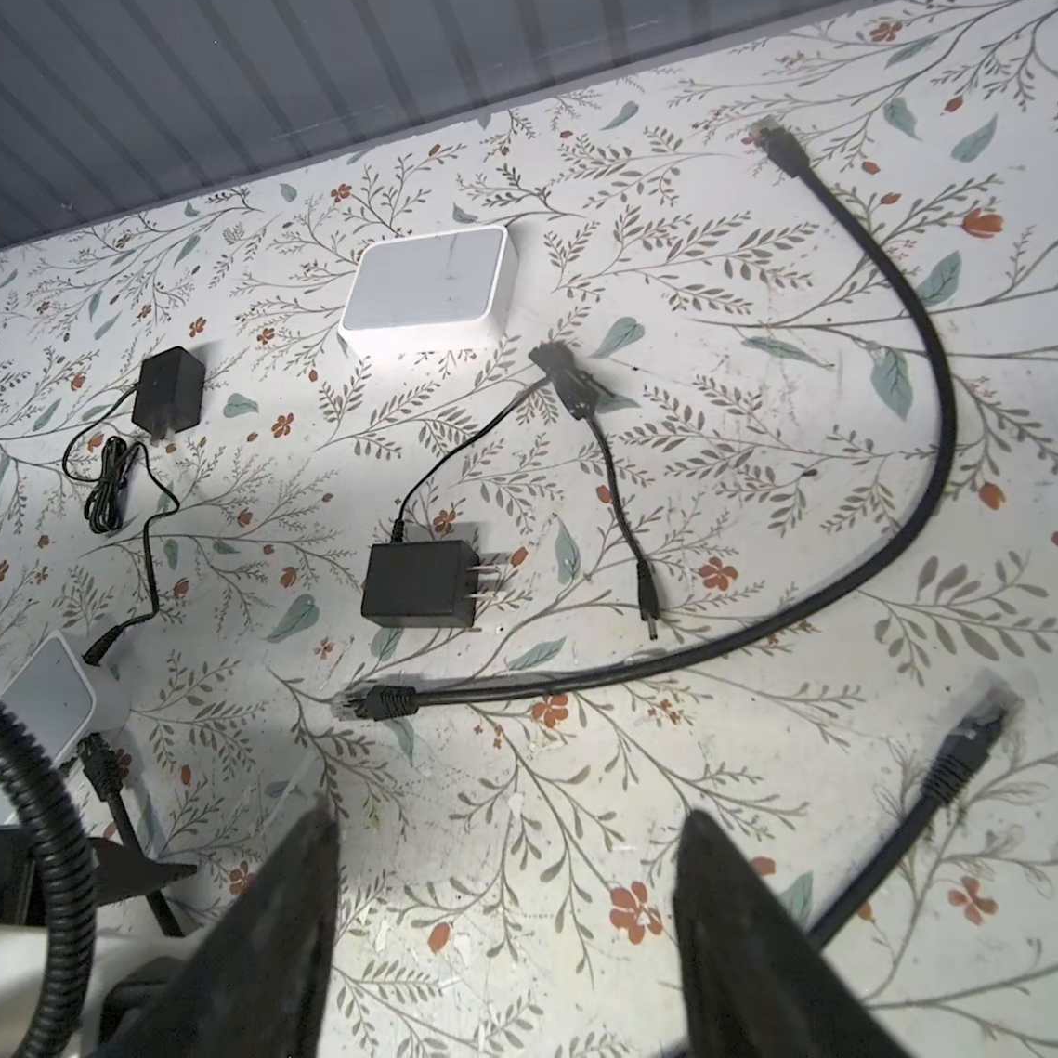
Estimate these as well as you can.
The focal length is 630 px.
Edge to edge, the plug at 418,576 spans 4 centimeters.
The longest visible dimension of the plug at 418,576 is 5 centimeters.
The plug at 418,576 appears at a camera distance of 29 centimeters.
